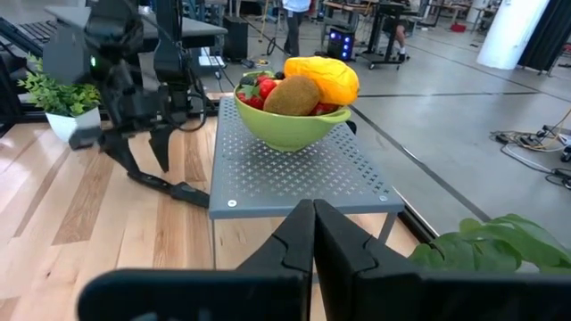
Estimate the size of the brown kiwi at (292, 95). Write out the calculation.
Physical size ≈ 6.3 cm
Edge pixels: (268, 95), (319, 95)
Size in the image = 319 − 268 = 51 px
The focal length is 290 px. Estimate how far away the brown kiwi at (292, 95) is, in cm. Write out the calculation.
Distance = focal length × physical size ÷ size in the image = 290 × 6.3 ÷ 51 = 35.8 cm
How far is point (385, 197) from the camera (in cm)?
34.0
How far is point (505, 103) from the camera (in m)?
4.031
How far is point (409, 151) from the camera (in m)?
2.591
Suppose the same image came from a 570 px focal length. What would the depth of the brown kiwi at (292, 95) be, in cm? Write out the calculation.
Distance = focal length × physical size ÷ size in the image = 570 × 6.3 ÷ 51 = 70.4 cm
